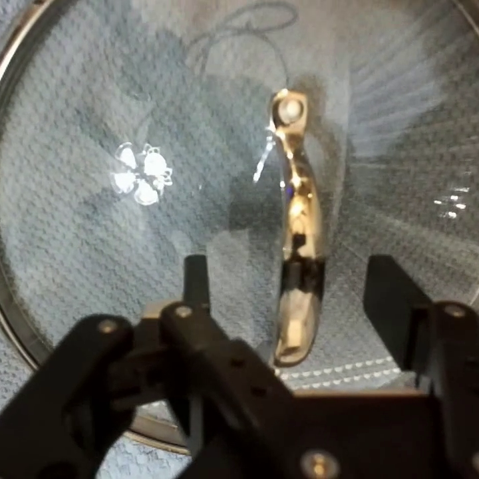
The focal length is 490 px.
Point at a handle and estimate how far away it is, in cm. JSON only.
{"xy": [303, 255], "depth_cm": 16.7}
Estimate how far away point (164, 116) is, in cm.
20.4
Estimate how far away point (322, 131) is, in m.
0.211
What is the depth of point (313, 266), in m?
0.167
